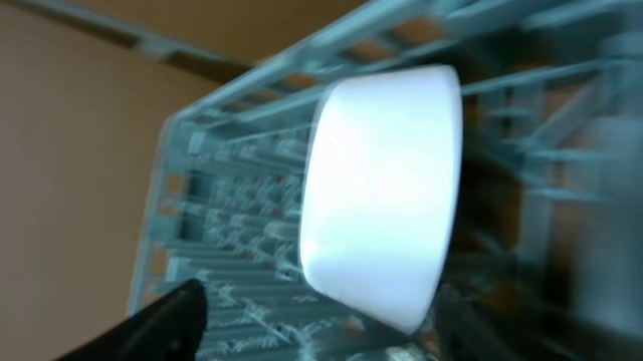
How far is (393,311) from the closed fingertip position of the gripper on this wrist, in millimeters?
35

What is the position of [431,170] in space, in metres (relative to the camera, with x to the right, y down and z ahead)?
(0.034, -0.003, 0.102)

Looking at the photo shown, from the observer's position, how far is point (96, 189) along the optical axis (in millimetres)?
540

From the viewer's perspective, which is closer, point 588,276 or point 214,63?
point 588,276

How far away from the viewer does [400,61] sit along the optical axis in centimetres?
18.1

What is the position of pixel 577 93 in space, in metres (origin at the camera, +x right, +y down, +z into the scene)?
(0.118, -0.041, 0.149)

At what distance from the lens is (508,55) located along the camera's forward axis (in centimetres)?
15.6

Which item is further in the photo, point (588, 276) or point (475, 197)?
point (475, 197)

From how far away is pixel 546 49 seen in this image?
145mm

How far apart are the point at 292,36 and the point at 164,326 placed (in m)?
0.440

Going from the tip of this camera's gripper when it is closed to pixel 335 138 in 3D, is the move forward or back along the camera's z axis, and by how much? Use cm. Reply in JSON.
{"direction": "forward", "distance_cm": 2.2}

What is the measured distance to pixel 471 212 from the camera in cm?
18.4

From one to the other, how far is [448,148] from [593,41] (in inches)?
3.54

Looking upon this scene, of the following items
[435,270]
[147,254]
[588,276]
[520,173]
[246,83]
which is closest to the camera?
[435,270]

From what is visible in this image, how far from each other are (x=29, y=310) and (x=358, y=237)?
610 mm

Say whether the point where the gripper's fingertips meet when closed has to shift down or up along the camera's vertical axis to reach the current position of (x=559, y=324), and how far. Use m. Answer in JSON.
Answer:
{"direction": "down", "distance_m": 0.030}

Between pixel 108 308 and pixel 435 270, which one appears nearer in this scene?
pixel 435 270

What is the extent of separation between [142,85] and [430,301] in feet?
2.095

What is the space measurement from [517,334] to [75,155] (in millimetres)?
640

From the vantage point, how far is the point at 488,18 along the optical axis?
135 millimetres

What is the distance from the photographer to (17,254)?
478 millimetres

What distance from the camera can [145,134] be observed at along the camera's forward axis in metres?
0.587

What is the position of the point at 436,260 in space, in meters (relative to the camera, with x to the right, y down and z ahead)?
(0.035, 0.024, 0.100)

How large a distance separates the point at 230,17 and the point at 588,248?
46.7 centimetres

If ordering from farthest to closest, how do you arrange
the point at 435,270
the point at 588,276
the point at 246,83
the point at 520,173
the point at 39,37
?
the point at 39,37
the point at 246,83
the point at 520,173
the point at 588,276
the point at 435,270

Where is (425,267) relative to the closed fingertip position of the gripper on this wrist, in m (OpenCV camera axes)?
(0.033, -0.007, 0.007)

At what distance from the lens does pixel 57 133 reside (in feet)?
1.675
